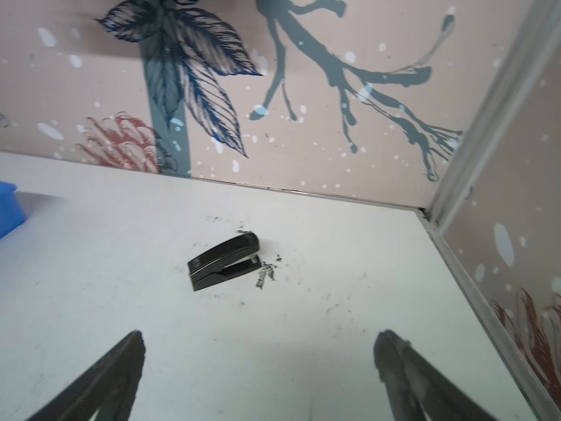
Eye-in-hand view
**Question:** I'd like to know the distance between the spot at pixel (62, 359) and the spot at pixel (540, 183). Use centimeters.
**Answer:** 62.1

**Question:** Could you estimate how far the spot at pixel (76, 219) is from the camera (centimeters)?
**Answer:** 38.1

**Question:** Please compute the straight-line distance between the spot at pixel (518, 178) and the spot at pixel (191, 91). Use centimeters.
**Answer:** 58.5

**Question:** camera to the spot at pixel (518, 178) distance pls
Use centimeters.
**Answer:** 38.7

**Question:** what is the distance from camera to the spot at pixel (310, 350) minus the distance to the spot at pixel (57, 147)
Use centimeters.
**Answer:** -29.0

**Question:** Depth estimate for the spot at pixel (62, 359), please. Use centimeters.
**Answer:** 22.7

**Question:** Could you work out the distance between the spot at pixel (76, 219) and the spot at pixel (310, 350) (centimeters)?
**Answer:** 42.4

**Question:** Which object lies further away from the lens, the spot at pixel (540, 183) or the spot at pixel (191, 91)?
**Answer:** spot at pixel (191, 91)

